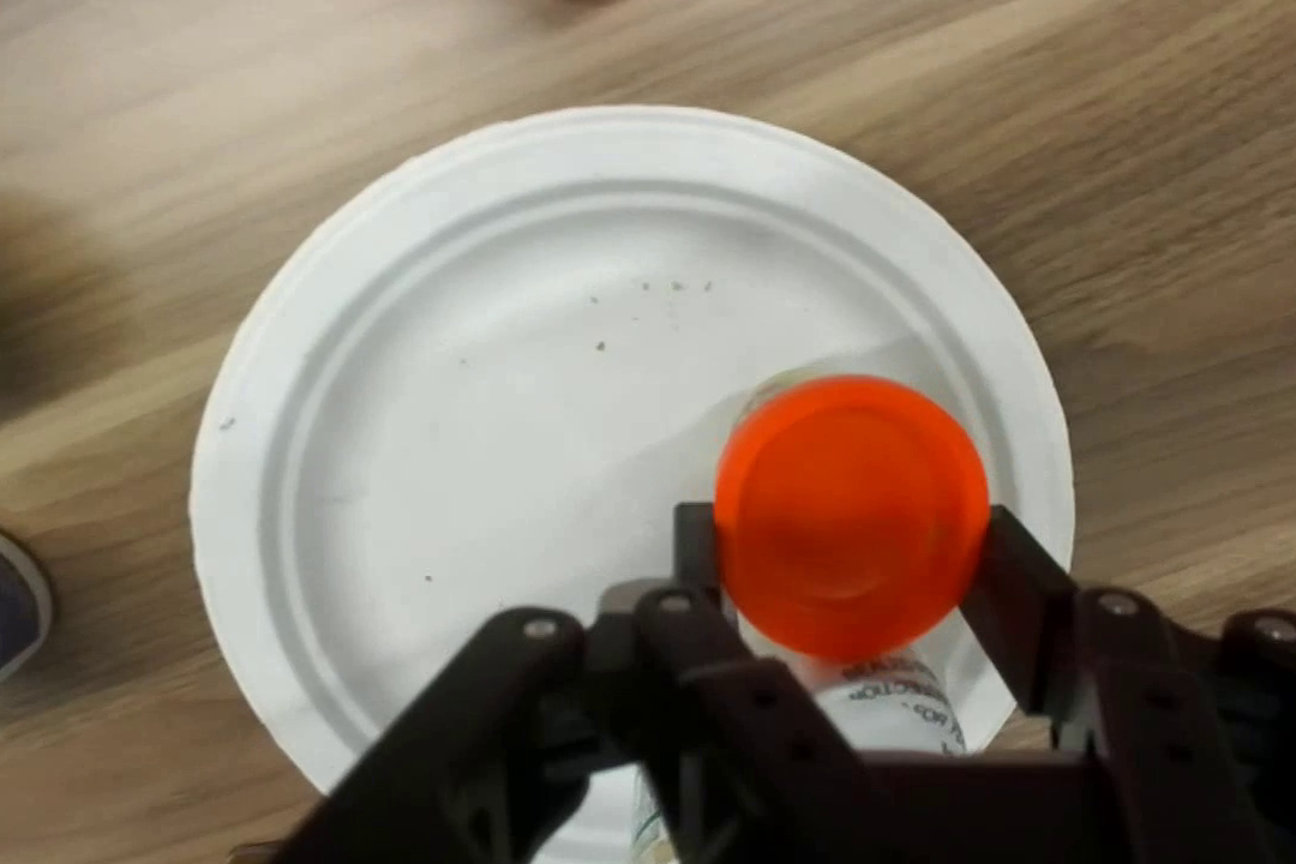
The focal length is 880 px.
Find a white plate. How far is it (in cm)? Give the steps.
Location: (516, 334)
Opposite edges: (192, 524), (995, 278)
Apparent size = √((995 − 192)² + (524 − 278)²) = 840 px
Real size ≈ 20.0 cm
Distance from the camera = focal length × real size / apparent size = 880 × 20.0 / 840 = 21.0 cm
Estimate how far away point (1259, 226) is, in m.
0.220
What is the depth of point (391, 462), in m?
0.229
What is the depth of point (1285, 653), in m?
0.112
